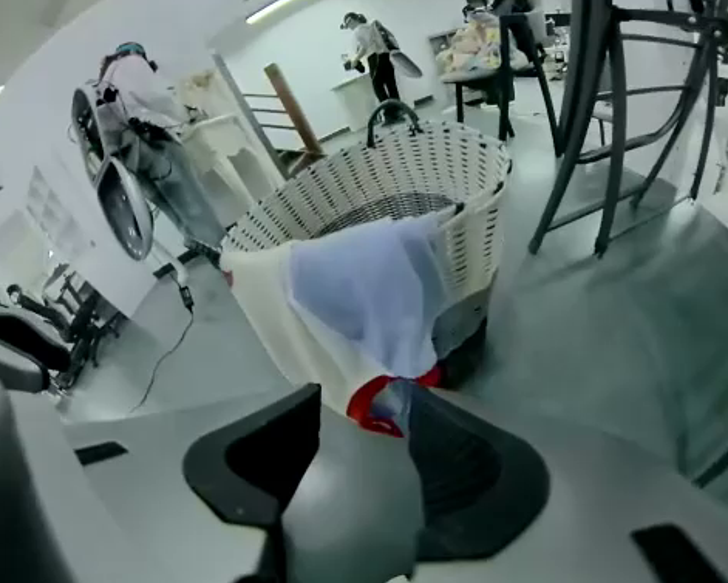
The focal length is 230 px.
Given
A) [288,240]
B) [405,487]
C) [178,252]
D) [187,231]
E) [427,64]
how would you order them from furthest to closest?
[427,64] → [178,252] → [187,231] → [288,240] → [405,487]

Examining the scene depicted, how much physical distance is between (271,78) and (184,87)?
162.5cm

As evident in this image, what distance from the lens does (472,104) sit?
292.9 cm

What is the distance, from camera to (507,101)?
62.7 cm

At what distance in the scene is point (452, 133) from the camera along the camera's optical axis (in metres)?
0.294

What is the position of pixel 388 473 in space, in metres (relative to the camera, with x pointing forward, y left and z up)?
(0.386, -0.044, -0.346)

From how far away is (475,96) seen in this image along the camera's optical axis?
283.3 centimetres

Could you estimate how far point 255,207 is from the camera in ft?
1.389

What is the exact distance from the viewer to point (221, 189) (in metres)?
1.441

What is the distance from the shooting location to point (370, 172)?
1.505ft

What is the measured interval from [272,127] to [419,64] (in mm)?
2490

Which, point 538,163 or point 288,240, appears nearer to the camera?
point 288,240

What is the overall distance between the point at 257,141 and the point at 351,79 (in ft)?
7.743

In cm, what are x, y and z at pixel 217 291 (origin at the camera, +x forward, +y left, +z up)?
(126.1, 86.5, -1.2)

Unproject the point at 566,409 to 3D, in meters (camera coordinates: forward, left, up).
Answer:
(0.313, -0.351, -0.215)

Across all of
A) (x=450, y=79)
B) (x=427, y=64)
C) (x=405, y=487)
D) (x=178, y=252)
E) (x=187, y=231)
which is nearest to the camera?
(x=405, y=487)

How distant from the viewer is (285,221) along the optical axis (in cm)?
47.5

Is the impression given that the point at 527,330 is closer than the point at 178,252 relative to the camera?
Yes

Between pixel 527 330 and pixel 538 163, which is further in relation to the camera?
pixel 538 163

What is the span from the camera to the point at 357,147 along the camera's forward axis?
427 millimetres

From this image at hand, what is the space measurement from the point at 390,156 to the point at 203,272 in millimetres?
1734

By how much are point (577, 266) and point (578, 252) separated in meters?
0.053

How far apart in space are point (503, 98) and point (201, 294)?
6.137ft
